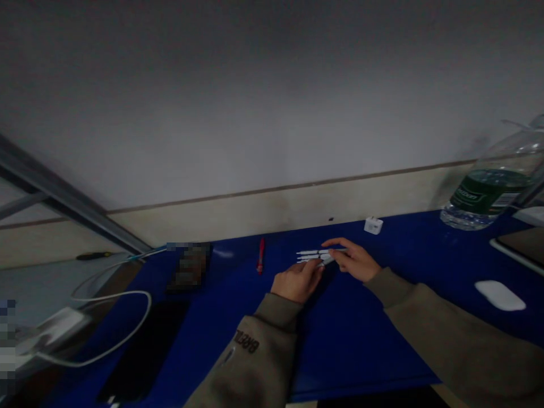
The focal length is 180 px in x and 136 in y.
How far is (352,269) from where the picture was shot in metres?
0.320

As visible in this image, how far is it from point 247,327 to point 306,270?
0.147 m

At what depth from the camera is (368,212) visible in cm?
52.1

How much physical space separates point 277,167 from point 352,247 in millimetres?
280

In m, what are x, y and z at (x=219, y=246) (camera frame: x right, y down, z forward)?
(-0.149, 0.164, 0.559)

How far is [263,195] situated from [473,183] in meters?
0.496

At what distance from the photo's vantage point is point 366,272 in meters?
0.308

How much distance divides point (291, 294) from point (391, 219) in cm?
41.2

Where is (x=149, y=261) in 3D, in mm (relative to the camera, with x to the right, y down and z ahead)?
(-352, 222, 589)

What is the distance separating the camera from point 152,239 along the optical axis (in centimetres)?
62.1

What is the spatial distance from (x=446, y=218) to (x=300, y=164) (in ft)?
1.436

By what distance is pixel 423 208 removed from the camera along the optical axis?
1.620 ft

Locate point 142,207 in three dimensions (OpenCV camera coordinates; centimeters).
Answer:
(-31.8, 1.3, 51.0)

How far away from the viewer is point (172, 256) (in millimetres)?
570

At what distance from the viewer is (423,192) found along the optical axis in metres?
0.471

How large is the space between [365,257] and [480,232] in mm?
375

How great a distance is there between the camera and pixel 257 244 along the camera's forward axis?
528 mm

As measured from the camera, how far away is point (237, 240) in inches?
22.05
